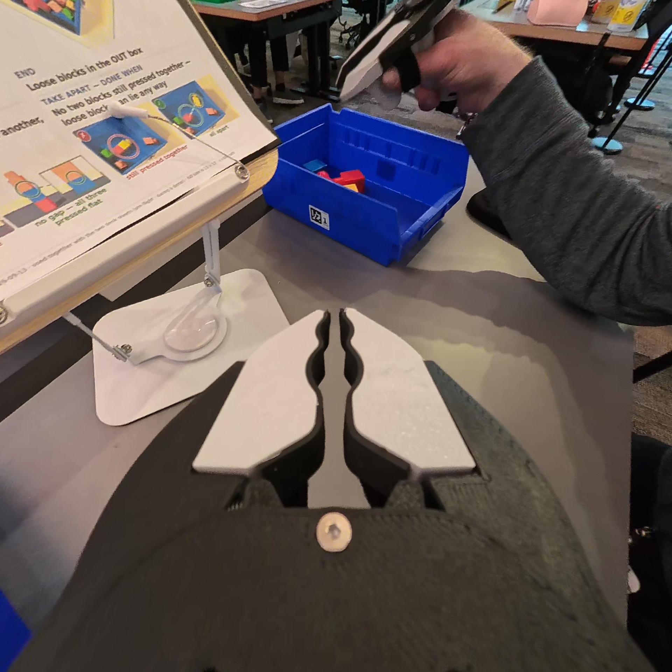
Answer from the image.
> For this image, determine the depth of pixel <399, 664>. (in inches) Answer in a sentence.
The estimated depth of pixel <399, 664> from the camera is 1.4 inches.
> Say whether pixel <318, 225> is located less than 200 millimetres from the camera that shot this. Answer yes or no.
no
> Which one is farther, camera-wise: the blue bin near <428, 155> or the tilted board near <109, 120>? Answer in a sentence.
Between the blue bin near <428, 155> and the tilted board near <109, 120>, the more distant from the lens is the blue bin.
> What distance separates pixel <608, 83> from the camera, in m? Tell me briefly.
Pixel <608, 83> has a depth from the camera of 1.494 metres.
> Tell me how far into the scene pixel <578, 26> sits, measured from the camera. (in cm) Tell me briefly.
Measured from the camera, pixel <578, 26> is 111.4 centimetres away.
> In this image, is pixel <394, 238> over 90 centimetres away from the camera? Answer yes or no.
no
